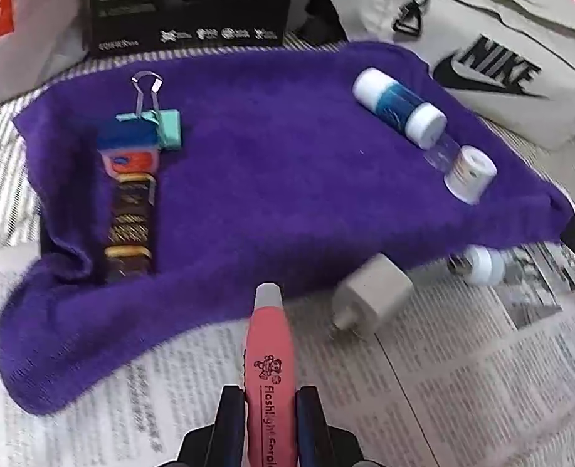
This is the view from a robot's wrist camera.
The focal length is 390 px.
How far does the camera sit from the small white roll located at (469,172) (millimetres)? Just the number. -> 254
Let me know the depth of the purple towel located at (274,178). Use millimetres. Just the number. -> 242
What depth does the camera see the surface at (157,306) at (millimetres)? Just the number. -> 146
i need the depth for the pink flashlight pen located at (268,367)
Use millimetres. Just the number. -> 118
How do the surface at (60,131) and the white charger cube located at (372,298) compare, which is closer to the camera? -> white charger cube located at (372,298)
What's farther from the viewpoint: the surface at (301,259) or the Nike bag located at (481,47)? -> Nike bag located at (481,47)
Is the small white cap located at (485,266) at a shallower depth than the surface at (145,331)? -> No.
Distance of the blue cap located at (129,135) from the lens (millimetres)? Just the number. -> 202
